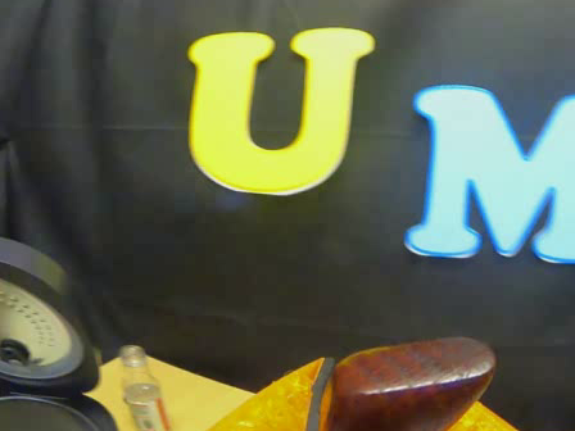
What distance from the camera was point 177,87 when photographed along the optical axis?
76.7 cm

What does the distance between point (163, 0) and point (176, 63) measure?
183 mm

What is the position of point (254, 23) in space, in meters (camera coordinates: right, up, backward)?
(-0.077, 0.412, -0.710)

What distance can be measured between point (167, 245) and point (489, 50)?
72.4 centimetres

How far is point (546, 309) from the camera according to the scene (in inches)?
22.59

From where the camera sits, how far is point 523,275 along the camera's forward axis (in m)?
0.58

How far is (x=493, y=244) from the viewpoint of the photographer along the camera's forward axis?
0.60 m

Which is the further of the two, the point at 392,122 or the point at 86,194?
the point at 86,194

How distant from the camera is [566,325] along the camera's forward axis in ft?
1.84

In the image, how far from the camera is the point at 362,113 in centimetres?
65.5

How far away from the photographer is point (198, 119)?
74.3 centimetres

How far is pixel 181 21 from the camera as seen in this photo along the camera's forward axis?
75.0 cm

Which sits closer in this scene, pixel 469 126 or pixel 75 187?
pixel 469 126

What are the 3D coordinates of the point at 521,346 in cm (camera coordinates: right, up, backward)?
(38.9, -26.7, -59.0)

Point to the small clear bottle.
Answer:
(143, 394)

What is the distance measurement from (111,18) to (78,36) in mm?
94

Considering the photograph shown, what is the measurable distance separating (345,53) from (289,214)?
33.7 cm
